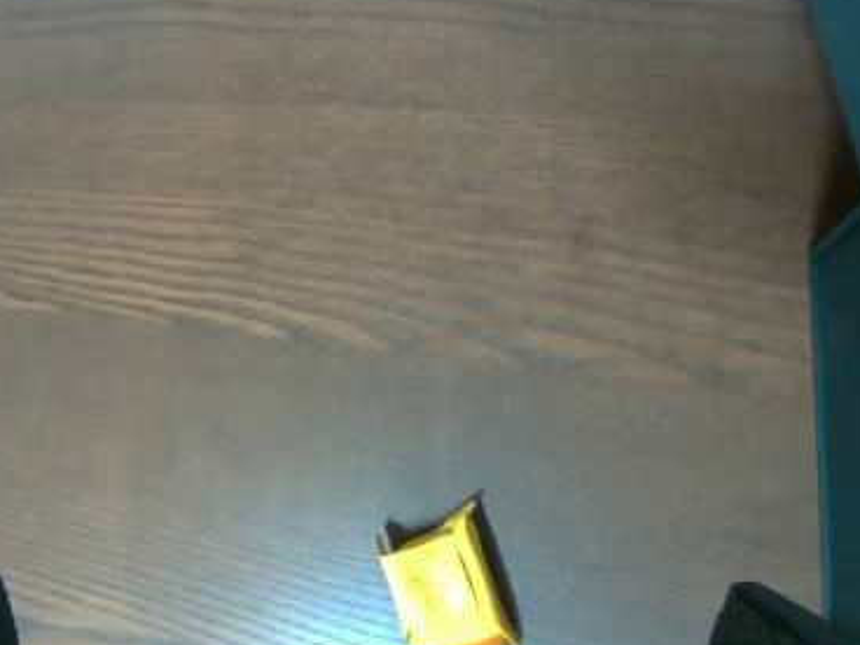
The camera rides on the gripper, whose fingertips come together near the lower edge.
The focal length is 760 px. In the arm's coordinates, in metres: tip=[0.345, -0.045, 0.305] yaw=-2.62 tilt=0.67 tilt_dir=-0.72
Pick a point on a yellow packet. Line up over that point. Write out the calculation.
Yellow packet: at (452, 615)
Where the gripper would land: (500, 513)
Offset right in the image ~ -0.022 m
Offset up in the image ~ -0.048 m
Image right, in the arm's axes = (cos(yaw), sin(yaw)) = (cos(-2.62), sin(-2.62)) = (-0.867, -0.498)
Image up, in the arm's axes = (-sin(yaw), cos(yaw)) = (0.498, -0.867)
Move = offset right * image right + offset up * image up = -0.022 * (-0.867, -0.498) + (-0.048) * (0.498, -0.867) = (-0.005, 0.053) m
New position = tip + move = (0.345, -0.045) + (-0.005, 0.053) = (0.340, 0.008) m
Length of the move = sqrt((-0.005)**2 + 0.053**2) = 0.053 m
Lined up before the move (within 0.02 m)? 0.053 >= 0.02, so no
